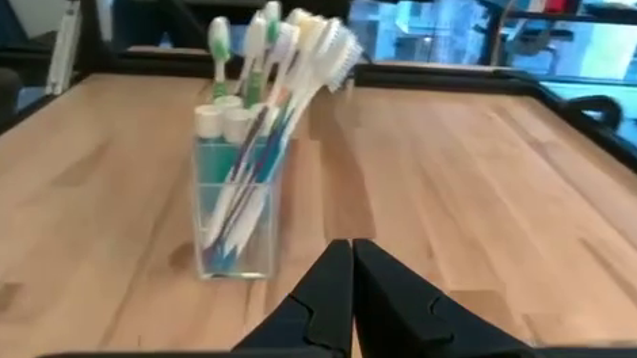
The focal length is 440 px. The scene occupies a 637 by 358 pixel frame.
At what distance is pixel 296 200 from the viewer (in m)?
0.41

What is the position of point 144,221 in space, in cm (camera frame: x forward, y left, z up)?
(36.1, 14.4, -3.5)

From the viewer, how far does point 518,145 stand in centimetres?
54.9

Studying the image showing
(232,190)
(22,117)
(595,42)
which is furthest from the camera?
(595,42)

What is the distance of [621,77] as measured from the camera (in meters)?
3.49

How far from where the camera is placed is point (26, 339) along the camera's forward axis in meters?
0.25

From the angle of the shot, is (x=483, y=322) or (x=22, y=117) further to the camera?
(x=22, y=117)

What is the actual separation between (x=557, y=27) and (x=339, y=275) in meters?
3.82

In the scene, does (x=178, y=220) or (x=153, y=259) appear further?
(x=178, y=220)

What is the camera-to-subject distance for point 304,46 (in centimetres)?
30.1

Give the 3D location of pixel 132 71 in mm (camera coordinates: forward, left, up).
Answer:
(699, 300, 173)

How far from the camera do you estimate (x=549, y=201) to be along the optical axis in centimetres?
43.4

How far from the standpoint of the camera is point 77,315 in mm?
271

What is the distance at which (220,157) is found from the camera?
1.035 feet

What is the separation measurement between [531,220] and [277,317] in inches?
15.45

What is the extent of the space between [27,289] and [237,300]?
0.14m

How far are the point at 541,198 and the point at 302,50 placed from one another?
292mm

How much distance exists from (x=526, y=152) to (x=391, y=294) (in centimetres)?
51.7

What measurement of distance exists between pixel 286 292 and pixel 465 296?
126mm

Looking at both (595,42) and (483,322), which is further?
(595,42)

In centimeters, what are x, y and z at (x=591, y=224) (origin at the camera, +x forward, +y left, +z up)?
(40.2, -25.1, -4.2)

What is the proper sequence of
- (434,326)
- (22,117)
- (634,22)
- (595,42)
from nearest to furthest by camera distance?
(434,326) < (22,117) < (634,22) < (595,42)

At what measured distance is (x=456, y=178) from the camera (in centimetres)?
46.4
